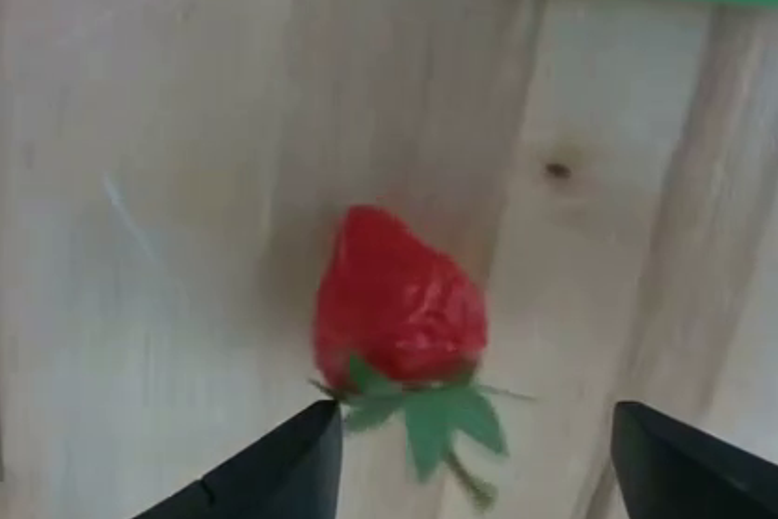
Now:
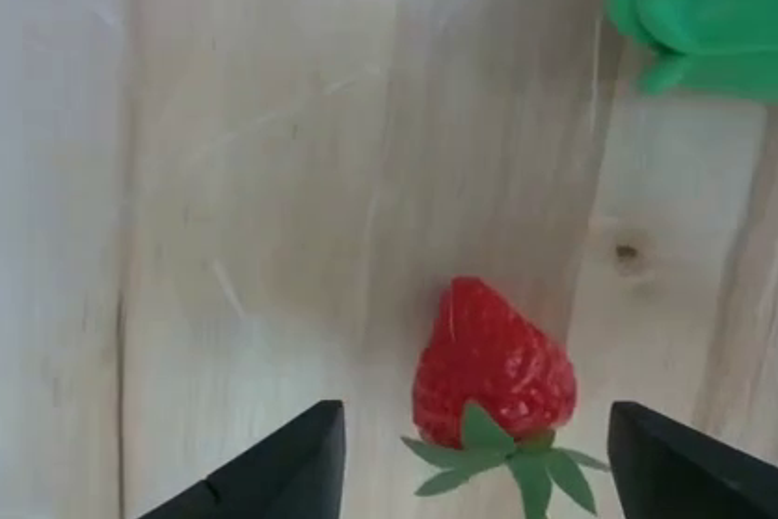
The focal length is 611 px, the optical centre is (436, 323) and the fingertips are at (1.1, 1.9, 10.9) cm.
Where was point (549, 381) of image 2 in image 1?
[449, 309]
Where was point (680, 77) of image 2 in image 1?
out of view
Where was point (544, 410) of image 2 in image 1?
[445, 340]
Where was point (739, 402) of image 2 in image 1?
[672, 334]
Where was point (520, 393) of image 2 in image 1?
[417, 323]
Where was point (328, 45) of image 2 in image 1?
out of view
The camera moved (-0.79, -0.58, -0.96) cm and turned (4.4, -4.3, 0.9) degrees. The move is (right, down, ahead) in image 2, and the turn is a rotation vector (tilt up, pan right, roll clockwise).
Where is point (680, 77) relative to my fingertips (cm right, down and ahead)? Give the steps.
Same point in image 1: out of view, so can't triangulate
Depth ≈ 9.3 cm
Right of the camera = (x - centre x) × depth / focal length = (680 - 436) × 9.3 / 611 = 3.7 cm
Down from the camera = (y - centre y) × depth / focal length = (77 - 323) × 9.3 / 611 = -3.7 cm
From the fingertips = (right, down, depth) - fingertips = (3.7, -3.7, 9.3) - (1.1, 1.9, 10.9) = (2.6, -5.6, -1.6) cm
Would the fingertips close on that exact spot? no
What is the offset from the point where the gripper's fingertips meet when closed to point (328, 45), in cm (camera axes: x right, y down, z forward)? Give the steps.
Same point in image 1: out of view, so can't triangulate
Depth ≈ 11.1 cm
Right of the camera = (x - centre x) × depth / focal length = (328 - 436) × 11.1 / 611 = -2.0 cm
Down from the camera = (y - centre y) × depth / focal length = (45 - 323) × 11.1 / 611 = -5.1 cm
From the fingertips = (right, down, depth) - fingertips = (-2.0, -5.1, 11.1) - (1.1, 1.9, 10.9) = (-3.1, -7.0, 0.2) cm
Would the fingertips close on that exact spot? no
